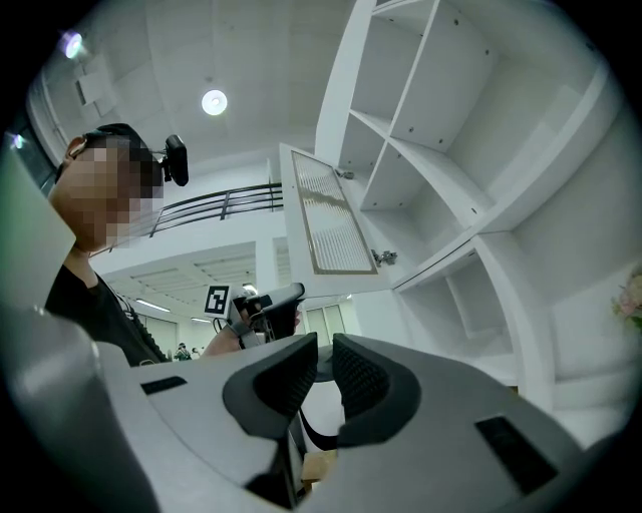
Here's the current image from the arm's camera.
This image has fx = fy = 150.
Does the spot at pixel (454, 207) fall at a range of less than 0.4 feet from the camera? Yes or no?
No.

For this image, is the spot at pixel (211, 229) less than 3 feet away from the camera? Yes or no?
No.

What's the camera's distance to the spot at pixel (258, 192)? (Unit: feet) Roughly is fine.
About 8 feet from the camera.

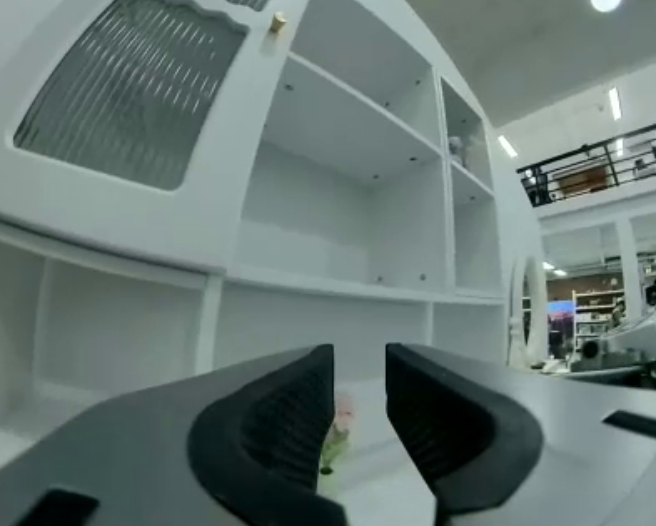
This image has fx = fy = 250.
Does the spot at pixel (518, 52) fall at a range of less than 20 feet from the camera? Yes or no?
Yes.

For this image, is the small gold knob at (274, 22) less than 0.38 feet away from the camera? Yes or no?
No.

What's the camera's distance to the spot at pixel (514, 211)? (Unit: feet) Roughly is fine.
About 5 feet from the camera.

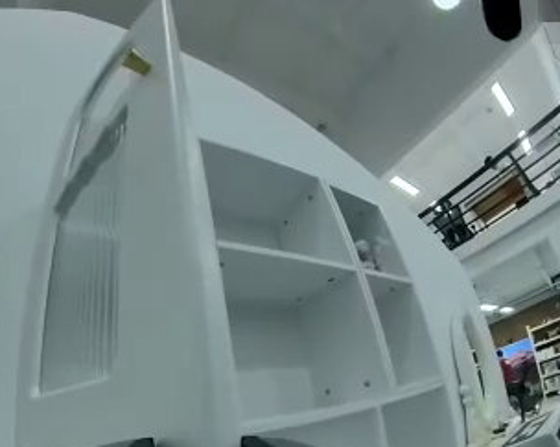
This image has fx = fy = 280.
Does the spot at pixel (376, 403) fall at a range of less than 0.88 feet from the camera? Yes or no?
No.

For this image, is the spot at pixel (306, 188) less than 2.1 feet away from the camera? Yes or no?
No.

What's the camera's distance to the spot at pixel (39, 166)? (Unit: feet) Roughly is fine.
About 2 feet from the camera.

